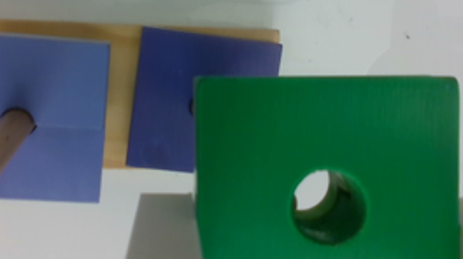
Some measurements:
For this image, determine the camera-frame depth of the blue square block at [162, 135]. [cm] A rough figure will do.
30
